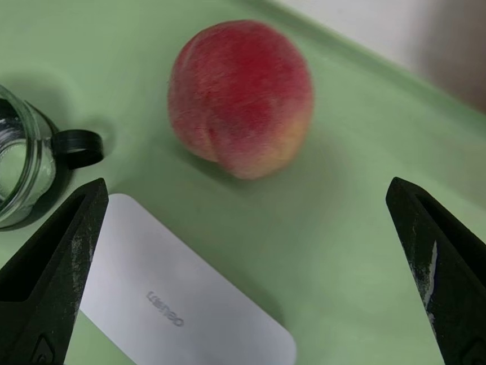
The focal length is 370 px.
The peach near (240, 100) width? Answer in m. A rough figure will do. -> Approx. 0.07 m.
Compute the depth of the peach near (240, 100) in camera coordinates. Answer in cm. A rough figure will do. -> Approx. 15 cm.
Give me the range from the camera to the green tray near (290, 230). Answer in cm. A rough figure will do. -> Approx. 21 cm.
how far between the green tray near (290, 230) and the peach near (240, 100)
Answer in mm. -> Approx. 88 mm.
